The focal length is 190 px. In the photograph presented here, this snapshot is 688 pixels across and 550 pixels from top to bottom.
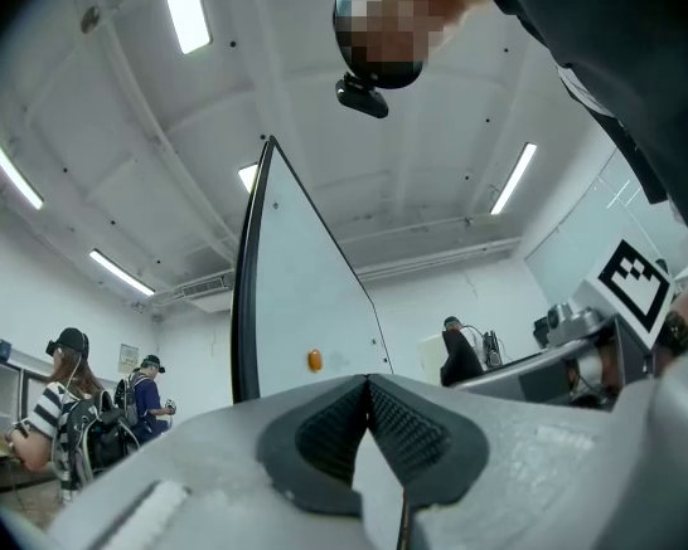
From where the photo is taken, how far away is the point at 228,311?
3265mm

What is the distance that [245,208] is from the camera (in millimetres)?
2397

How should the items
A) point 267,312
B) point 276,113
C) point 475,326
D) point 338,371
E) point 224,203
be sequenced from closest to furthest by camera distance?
point 267,312
point 338,371
point 276,113
point 224,203
point 475,326

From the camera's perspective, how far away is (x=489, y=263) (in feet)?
10.242

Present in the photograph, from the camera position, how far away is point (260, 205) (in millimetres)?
244

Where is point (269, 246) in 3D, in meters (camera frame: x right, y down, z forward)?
(-0.098, -0.038, 0.241)

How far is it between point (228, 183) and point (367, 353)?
8.246ft

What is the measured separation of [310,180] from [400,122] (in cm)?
129.7

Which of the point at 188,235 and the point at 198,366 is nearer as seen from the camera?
the point at 188,235

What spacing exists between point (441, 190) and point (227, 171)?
3.037 meters

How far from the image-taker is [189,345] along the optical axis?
3013 mm

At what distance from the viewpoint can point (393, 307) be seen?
9.908 ft

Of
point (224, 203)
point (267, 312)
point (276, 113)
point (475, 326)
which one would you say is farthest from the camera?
point (475, 326)

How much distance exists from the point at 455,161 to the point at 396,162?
3.083ft

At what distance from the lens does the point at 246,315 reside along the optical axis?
15.7 cm

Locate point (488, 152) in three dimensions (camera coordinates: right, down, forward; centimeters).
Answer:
(213.8, -186.5, 210.8)

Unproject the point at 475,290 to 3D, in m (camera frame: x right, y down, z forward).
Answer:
(2.338, 0.272, 2.932)

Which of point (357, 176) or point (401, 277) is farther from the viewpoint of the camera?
point (401, 277)

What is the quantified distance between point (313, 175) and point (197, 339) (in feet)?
11.609

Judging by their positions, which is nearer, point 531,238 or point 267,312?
point 267,312

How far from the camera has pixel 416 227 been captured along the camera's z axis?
9.280 feet

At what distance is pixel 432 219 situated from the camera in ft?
10.326

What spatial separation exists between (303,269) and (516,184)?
126.51 inches
